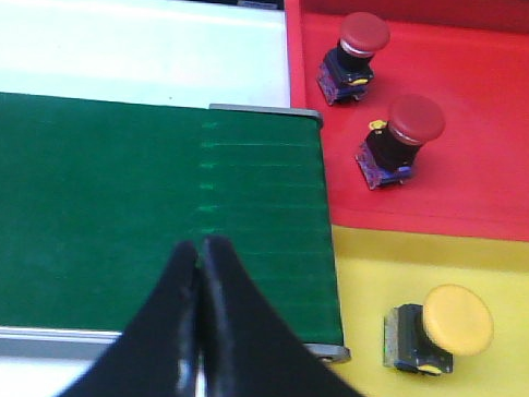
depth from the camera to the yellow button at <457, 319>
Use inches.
Roughly 11.6 in.
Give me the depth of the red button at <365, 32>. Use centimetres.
Roughly 40.5 cm.
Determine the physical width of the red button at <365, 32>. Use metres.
0.036 m or so.
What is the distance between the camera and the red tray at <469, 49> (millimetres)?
Approximately 511 mm.
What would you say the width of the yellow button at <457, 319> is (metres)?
0.038 m
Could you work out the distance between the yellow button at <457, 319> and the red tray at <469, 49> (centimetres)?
Somewhere around 30.5 cm.
